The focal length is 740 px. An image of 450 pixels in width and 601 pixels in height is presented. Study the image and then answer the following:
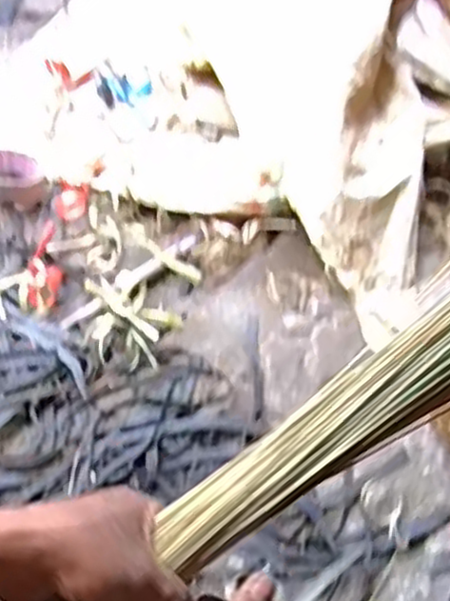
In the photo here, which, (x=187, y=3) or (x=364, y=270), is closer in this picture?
(x=364, y=270)

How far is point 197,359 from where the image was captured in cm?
87.0

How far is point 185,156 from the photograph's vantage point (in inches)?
42.93

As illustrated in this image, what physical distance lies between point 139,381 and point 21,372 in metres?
0.140

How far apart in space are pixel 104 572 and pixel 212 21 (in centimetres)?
96.1

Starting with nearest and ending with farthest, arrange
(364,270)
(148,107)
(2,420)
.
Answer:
(2,420) → (364,270) → (148,107)

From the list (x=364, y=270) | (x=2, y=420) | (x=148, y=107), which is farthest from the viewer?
(x=148, y=107)

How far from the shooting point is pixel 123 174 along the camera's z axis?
107.4 centimetres

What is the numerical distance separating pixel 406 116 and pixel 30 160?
497 millimetres

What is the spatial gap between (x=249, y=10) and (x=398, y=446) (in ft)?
2.271

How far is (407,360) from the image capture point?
512mm

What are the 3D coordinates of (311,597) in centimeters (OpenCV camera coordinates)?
(9.1, 31.2, 74.3)

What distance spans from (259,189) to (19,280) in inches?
13.14

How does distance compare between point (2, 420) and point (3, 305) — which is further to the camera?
point (3, 305)

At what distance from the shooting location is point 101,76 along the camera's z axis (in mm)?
1133

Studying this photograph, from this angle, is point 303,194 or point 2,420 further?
point 303,194

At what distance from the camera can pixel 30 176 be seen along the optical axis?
1.040 meters

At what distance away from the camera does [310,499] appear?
2.596 feet

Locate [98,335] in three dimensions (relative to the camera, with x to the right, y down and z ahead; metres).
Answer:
(-0.154, 0.046, 0.906)

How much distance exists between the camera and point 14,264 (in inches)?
39.93

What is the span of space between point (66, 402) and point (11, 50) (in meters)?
0.592

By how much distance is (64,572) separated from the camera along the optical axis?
404 mm

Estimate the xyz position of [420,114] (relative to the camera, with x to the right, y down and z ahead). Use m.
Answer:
(0.247, -0.227, 0.976)
